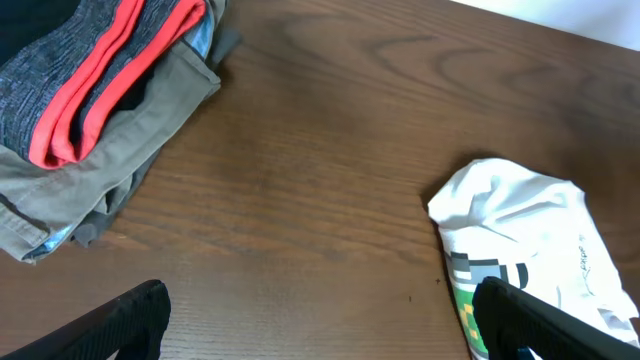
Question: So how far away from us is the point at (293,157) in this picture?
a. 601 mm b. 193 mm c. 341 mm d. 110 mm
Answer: c. 341 mm

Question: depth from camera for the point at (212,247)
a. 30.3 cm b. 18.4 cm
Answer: a. 30.3 cm

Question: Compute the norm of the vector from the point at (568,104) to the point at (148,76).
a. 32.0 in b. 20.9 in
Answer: b. 20.9 in

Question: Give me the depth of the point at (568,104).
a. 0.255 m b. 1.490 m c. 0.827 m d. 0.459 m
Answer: d. 0.459 m

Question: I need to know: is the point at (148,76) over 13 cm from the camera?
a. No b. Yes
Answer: b. Yes

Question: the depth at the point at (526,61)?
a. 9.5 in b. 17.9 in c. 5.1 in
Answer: b. 17.9 in

